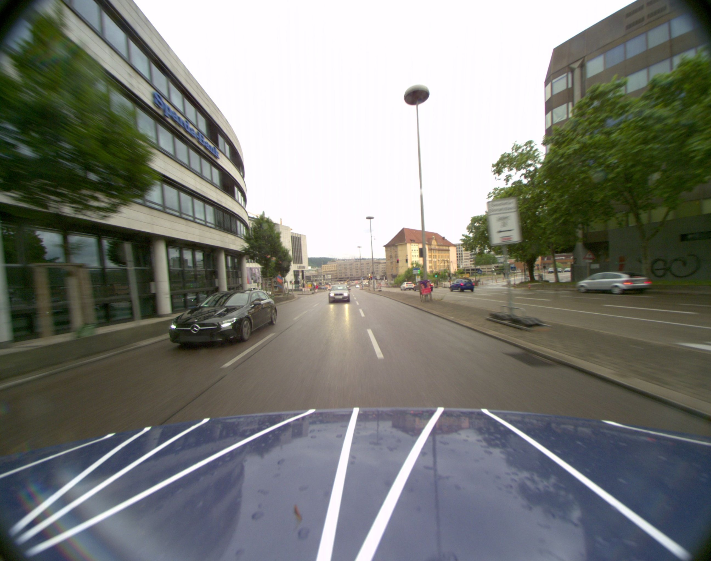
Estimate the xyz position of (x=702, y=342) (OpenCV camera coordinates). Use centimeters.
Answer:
(734, 126, 531)

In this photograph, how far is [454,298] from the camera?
736 inches

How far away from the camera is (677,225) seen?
2077 cm

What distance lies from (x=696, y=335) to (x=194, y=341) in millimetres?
11813

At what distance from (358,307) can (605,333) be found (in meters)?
11.6

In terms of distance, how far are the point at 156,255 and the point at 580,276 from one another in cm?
4269

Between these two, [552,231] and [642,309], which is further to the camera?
[552,231]

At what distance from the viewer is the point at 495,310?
1146 centimetres

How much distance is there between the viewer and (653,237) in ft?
73.5

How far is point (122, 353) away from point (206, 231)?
15.4 meters

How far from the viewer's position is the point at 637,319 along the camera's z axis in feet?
26.8

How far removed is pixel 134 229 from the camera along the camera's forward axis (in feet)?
42.1

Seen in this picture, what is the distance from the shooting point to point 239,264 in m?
29.9

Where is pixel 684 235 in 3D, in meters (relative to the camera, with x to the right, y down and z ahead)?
(29.16, -4.20, 22.24)

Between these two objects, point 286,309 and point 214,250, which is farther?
point 214,250

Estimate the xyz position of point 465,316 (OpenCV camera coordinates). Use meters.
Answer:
(4.22, 1.29, 9.71)

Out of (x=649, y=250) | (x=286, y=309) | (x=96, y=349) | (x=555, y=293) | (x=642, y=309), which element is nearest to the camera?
(x=96, y=349)

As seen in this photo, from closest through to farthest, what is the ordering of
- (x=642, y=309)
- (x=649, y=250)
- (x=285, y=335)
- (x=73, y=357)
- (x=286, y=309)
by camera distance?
(x=73, y=357) < (x=285, y=335) < (x=642, y=309) < (x=286, y=309) < (x=649, y=250)

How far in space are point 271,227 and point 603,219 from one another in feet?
102

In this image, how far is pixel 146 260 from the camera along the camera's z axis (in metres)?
15.2

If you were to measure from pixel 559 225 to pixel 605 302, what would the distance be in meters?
13.1

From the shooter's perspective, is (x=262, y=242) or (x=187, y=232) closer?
(x=187, y=232)

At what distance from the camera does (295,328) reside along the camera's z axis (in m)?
9.24
